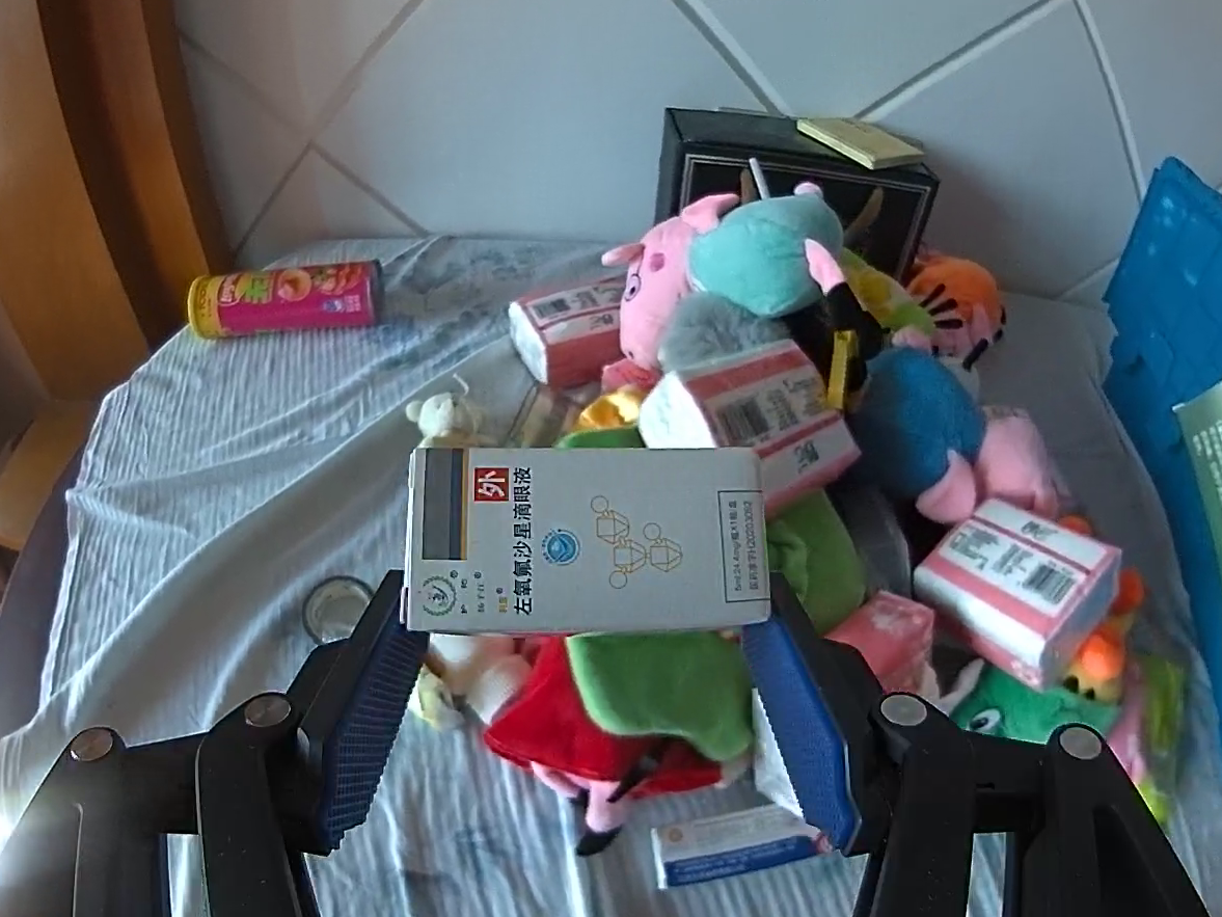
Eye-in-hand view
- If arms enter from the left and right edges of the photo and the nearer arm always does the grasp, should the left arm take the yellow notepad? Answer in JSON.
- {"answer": "no"}
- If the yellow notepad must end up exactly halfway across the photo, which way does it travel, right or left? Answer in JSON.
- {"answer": "left"}
